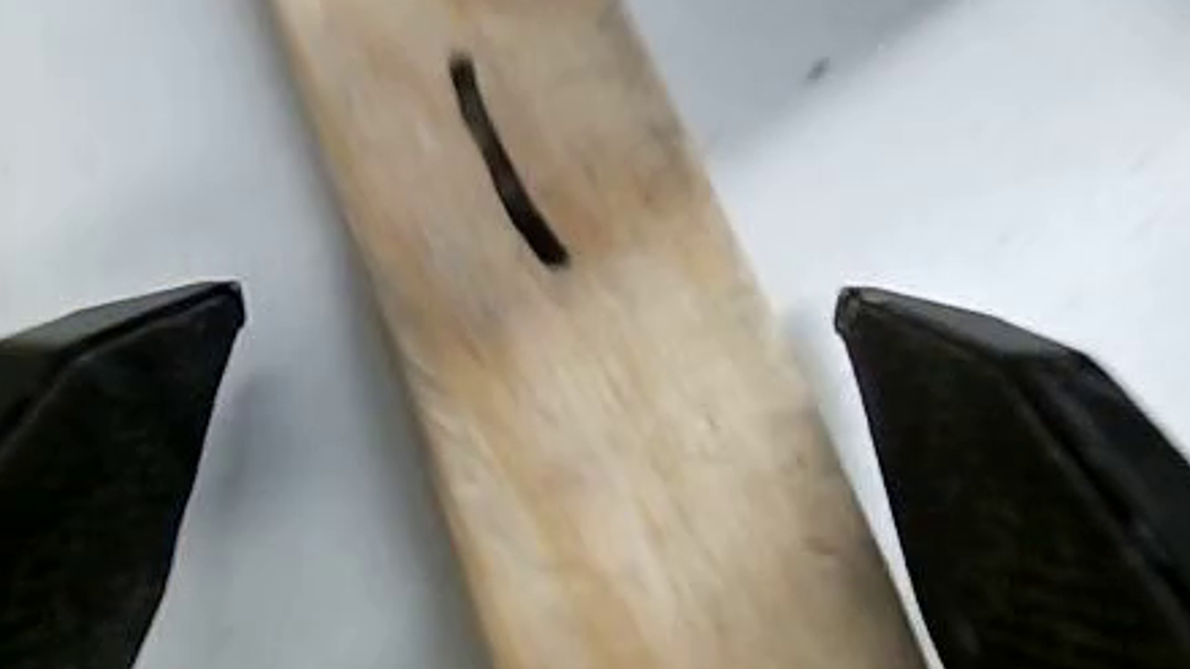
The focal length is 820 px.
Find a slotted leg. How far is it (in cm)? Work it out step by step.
Position in the image: (521, 193)
Endpoints: (334, 180), (651, 69)
Span in pixels = √((651 − 334)² + (180 − 69)²) = 336 px
True span ≈ 3.8 cm
Depth = focal length × true span ÷ span in pixels = 820 × 3.8 ÷ 336 = 9.3 cm
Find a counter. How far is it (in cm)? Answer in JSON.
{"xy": [142, 58], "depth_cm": 11.7}
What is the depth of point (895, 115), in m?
0.11
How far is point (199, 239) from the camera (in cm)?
10.9
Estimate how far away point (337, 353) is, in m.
0.10
